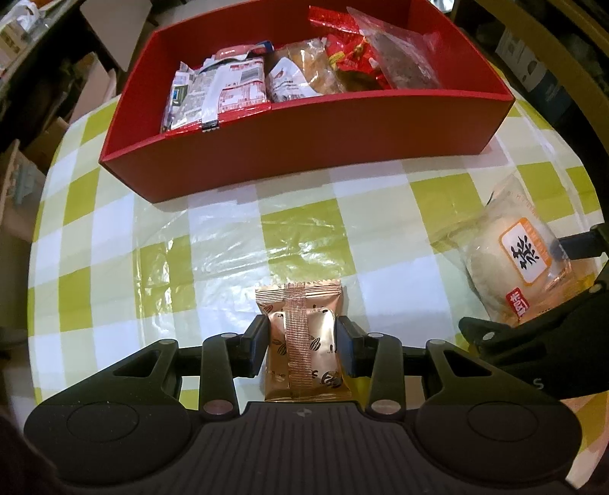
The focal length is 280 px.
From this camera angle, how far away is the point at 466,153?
0.191 m

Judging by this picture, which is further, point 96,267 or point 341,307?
point 96,267

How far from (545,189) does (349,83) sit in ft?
0.624

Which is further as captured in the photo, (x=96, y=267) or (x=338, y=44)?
(x=96, y=267)

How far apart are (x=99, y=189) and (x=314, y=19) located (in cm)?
25.1

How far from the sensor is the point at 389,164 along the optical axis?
19.6 cm

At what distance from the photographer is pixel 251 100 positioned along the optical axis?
5.49 inches

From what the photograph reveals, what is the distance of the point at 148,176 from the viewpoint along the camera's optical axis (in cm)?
17.2

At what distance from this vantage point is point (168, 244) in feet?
0.652

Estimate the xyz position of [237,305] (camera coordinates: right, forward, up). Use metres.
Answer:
(-0.044, 0.182, -0.031)

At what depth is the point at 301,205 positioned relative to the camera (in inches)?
7.67

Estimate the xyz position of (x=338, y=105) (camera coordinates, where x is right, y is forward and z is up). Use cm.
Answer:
(1.9, 14.0, 8.4)

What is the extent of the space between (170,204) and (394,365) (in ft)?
0.657

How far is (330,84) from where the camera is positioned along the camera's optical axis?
186 millimetres

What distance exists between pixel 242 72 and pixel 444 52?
0.599 feet

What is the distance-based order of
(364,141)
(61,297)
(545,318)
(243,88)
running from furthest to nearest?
(61,297) > (364,141) > (243,88) > (545,318)

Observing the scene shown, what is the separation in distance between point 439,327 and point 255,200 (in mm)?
154

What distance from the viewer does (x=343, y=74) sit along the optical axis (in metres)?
0.175

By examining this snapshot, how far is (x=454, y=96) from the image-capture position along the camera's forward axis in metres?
0.132

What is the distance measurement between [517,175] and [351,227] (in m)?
0.156

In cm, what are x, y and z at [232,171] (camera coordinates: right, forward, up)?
(-5.0, 18.8, 6.1)

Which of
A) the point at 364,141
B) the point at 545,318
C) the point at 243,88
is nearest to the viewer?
the point at 545,318

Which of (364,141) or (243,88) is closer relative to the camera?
(243,88)
